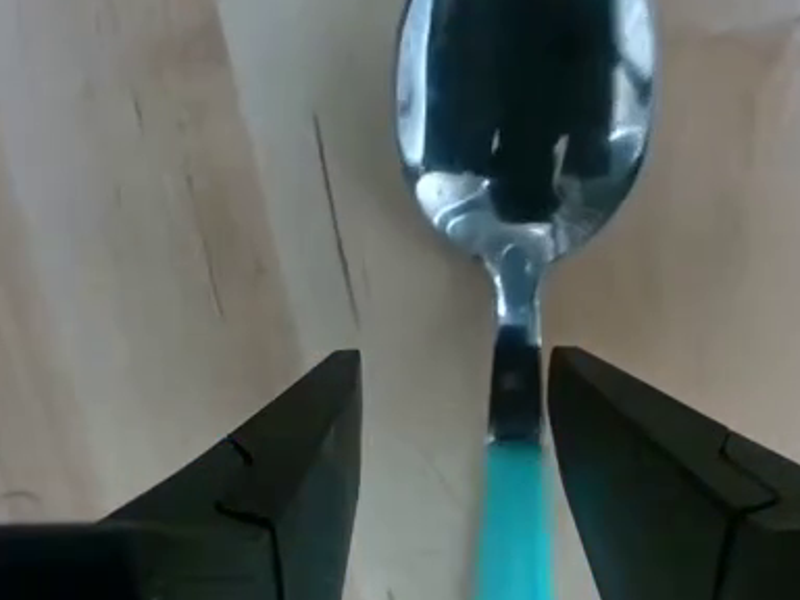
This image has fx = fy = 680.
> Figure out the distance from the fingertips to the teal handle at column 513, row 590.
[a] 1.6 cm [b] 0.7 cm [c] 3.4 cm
[c] 3.4 cm
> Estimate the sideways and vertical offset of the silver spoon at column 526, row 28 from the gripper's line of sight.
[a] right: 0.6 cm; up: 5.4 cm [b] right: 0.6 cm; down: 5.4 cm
[a] right: 0.6 cm; up: 5.4 cm
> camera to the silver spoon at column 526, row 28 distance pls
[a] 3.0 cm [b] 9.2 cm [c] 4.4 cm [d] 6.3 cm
[b] 9.2 cm
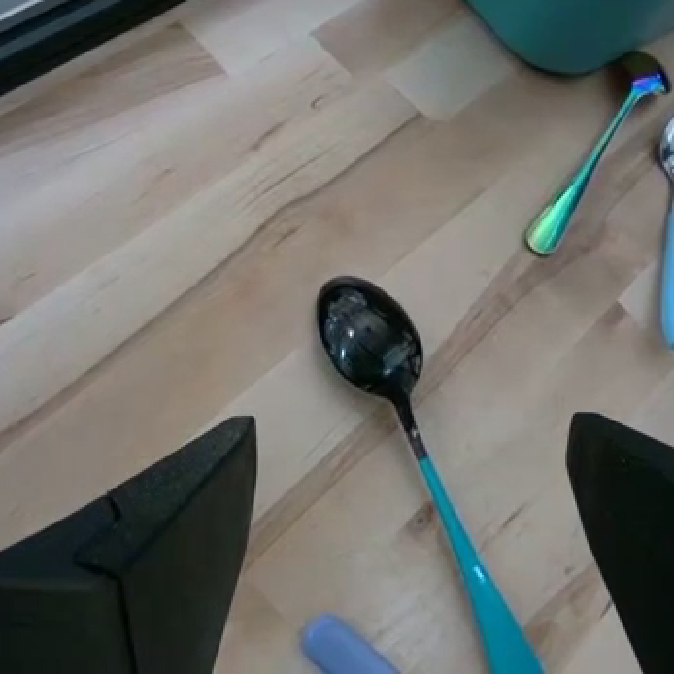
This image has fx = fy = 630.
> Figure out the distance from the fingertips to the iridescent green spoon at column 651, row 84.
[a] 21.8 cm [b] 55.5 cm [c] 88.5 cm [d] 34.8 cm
[d] 34.8 cm
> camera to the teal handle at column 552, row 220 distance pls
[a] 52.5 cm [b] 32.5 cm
[b] 32.5 cm
